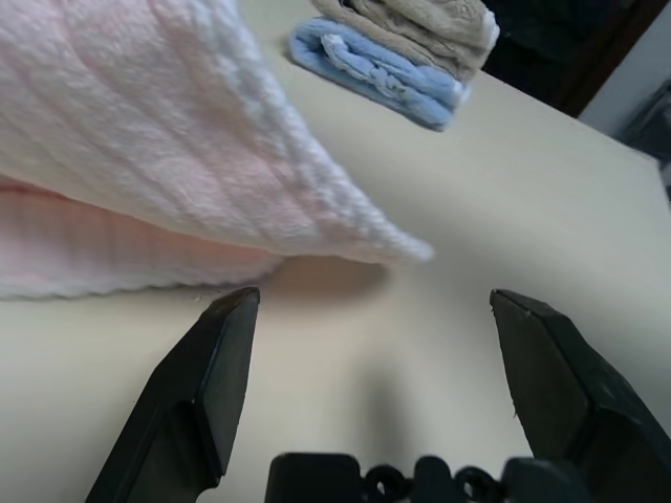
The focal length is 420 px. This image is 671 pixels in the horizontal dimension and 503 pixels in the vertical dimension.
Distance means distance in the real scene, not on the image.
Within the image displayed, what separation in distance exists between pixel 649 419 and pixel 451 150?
31.9cm

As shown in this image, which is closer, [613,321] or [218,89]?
[218,89]

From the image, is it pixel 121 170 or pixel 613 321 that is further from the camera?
pixel 613 321

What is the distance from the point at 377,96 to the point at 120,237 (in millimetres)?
286

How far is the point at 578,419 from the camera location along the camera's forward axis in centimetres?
7.4

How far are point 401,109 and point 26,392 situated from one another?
0.349 meters

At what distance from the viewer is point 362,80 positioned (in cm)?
37.5

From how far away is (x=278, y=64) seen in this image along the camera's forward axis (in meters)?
0.376

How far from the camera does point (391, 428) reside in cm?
15.2

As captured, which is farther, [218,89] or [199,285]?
[199,285]

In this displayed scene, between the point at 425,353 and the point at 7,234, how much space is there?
169 millimetres

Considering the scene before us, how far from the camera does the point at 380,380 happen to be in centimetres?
16.6

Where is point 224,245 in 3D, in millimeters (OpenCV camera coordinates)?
(-47, -3, 176)

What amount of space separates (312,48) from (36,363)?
350 mm

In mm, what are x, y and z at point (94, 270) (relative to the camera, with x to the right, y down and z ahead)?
(-87, 6, 148)

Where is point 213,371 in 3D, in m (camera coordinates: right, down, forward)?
(-0.024, 0.023, 0.081)

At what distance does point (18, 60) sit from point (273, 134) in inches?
2.26

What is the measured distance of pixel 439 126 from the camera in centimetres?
37.5

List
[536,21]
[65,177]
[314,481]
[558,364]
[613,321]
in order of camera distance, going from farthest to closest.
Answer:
[536,21] > [613,321] > [65,177] > [558,364] > [314,481]

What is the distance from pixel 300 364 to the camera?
159 millimetres

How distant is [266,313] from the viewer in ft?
0.561

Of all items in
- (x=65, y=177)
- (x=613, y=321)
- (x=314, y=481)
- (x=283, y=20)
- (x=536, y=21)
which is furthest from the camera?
(x=536, y=21)

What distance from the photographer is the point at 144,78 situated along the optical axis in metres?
0.094
